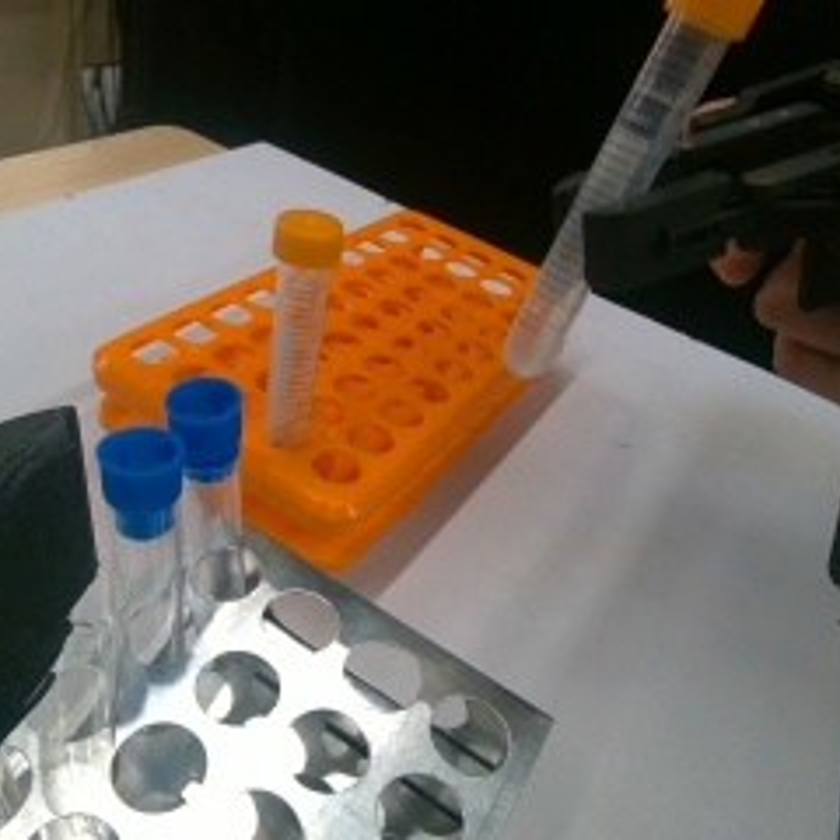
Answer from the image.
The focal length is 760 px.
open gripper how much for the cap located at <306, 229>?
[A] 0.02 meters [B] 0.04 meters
A
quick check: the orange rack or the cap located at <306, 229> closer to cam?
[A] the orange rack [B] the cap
B
